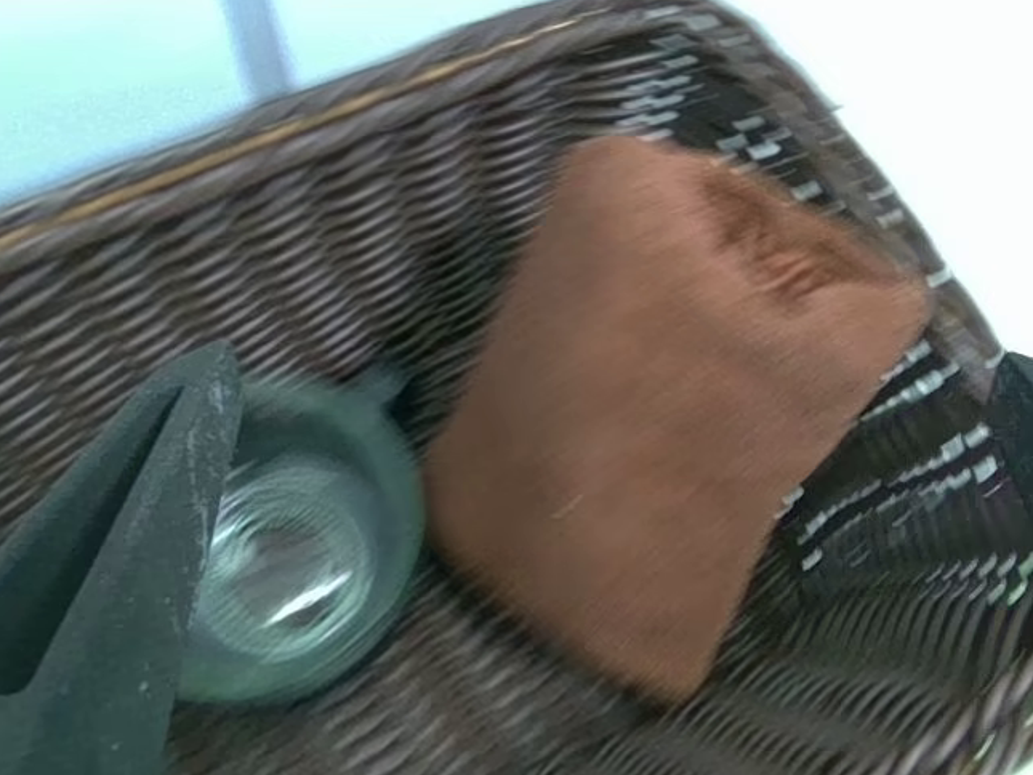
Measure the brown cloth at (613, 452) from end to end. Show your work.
Real size ≈ 13.3 cm
Edge pixels: (514, 612), (779, 188)
Apparent size = √((779 − 514)² + (612 − 188)²) = 500 px
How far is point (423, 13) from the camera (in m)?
0.264
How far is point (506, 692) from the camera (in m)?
0.284
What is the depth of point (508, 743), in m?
0.279
